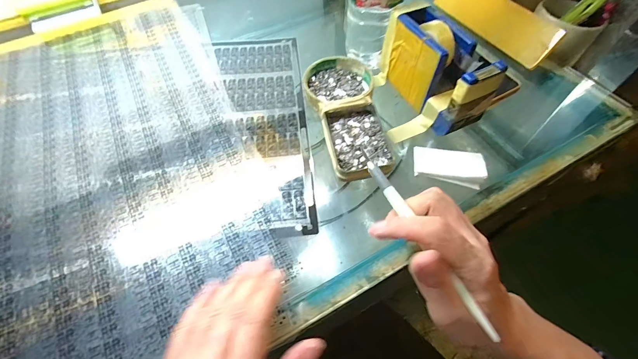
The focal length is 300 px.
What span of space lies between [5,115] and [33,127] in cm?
5.0

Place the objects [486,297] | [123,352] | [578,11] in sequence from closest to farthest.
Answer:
[486,297]
[123,352]
[578,11]

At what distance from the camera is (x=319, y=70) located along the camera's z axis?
38.0 cm

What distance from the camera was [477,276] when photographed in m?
0.188

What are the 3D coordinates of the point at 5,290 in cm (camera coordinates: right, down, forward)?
(-26.2, 9.3, 24.9)

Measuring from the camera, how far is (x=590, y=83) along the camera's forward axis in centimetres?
38.3

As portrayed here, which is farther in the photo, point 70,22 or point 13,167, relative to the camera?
point 70,22

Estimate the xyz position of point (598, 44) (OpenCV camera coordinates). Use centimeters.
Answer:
(37.7, -18.2, 40.3)

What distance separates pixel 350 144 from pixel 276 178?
0.086m

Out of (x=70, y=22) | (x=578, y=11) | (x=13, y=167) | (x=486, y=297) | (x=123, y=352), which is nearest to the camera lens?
(x=486, y=297)

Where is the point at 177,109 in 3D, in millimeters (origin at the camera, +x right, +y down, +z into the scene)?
(-168, -83, 355)

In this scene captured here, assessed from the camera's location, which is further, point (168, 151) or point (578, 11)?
point (578, 11)

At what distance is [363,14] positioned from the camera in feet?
1.130

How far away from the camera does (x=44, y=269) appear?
25.8 centimetres

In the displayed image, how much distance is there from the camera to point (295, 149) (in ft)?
1.036

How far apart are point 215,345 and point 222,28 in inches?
24.80

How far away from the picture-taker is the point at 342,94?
0.362 metres

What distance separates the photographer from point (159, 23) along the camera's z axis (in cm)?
45.3

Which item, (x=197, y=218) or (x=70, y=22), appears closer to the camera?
(x=197, y=218)

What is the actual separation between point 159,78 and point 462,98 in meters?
0.361

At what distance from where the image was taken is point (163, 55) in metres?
0.412

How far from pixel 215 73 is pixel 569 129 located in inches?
19.35

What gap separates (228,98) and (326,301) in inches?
10.14
